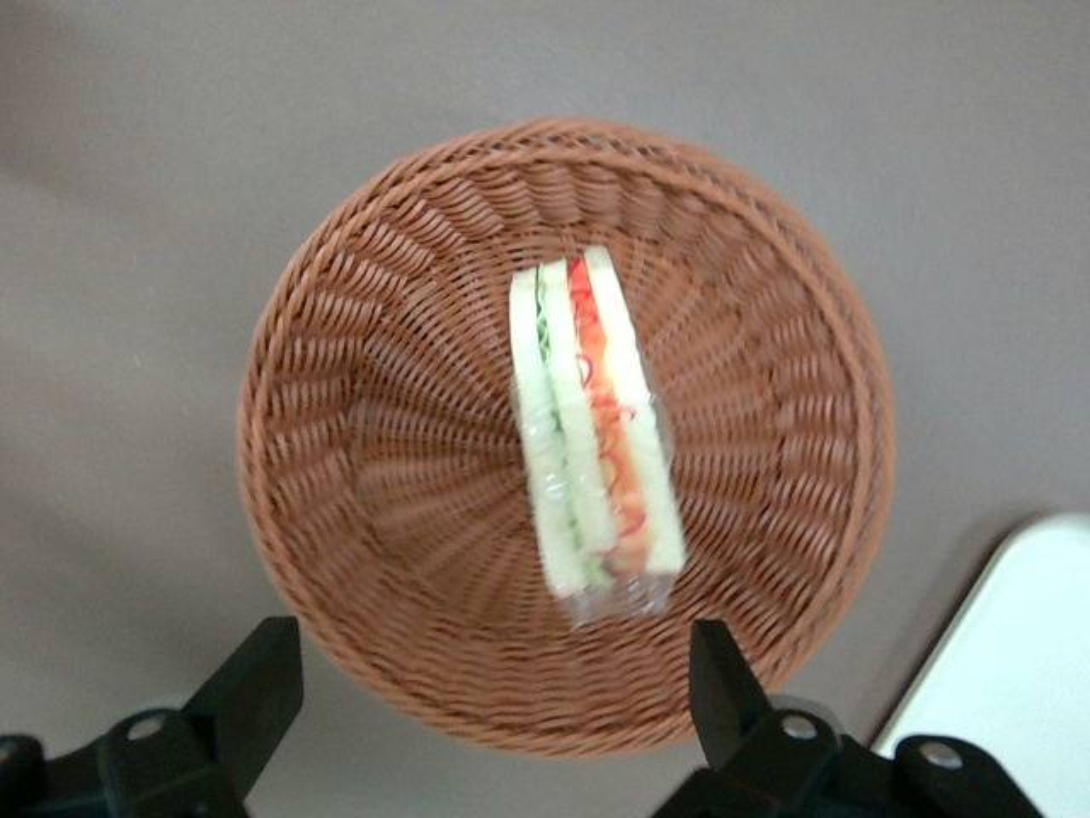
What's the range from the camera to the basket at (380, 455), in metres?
0.342
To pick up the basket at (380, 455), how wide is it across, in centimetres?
28.7
